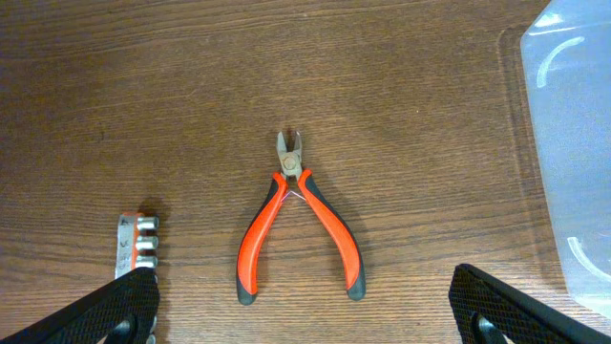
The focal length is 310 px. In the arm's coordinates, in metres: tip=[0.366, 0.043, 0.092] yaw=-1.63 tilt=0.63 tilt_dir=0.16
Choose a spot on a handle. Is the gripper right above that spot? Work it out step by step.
Handle: pixel (338, 229)
Spot straight below the gripper: (330, 253)
Error right in the picture ≈ 0.006 m
Error up in the picture ≈ 0.014 m
Picture right, in the arm's axes = (cos(yaw), sin(yaw)) = (cos(-1.63), sin(-1.63)) = (-0.059, -0.998)
Picture up, in the arm's axes = (-sin(yaw), cos(yaw)) = (0.998, -0.059)
Move = error right · picture right + error up · picture up = 0.006 · (-0.059, -0.998) + 0.014 · (0.998, -0.059) = (0.014, -0.007) m
New position = tip + move = (0.366, 0.043) + (0.014, -0.007) = (0.380, 0.036) m
Distance to move = √(0.014² + (-0.007)²) = 0.016 m
Lined up (within 0.02 m)? 0.016 < 0.02, so yes
